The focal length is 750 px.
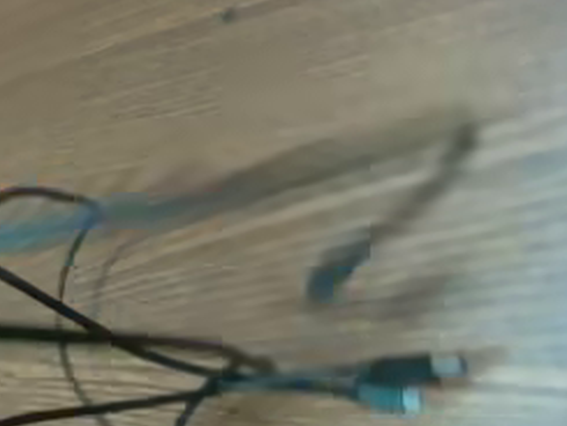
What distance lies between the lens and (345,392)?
38.3 cm

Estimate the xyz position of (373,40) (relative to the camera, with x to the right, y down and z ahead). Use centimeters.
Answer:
(4.7, -9.2, 41.0)

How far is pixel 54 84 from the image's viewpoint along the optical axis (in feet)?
1.746

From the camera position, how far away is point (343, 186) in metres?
0.404

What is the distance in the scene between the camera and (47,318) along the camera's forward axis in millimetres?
498

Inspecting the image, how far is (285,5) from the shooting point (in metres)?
0.442

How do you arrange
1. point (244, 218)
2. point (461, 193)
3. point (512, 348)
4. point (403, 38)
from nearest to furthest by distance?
point (512, 348) < point (461, 193) < point (403, 38) < point (244, 218)

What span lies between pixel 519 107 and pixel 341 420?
175mm

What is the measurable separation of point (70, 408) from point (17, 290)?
0.321ft

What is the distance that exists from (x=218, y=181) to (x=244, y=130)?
0.109 feet

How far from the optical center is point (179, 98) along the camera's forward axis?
47.1 cm

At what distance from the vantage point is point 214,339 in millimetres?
428

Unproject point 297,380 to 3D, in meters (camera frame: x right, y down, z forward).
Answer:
(0.007, 0.089, 0.397)

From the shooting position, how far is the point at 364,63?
0.410 meters

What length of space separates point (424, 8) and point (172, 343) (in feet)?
0.767

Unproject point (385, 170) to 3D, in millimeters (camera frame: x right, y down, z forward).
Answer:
(51, -22, 394)

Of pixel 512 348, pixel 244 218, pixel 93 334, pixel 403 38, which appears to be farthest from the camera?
pixel 93 334

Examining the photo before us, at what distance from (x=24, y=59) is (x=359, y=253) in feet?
1.041

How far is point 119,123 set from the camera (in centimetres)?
49.3

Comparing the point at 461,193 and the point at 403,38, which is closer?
the point at 461,193

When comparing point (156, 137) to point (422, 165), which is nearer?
point (422, 165)

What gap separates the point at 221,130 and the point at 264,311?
113 mm
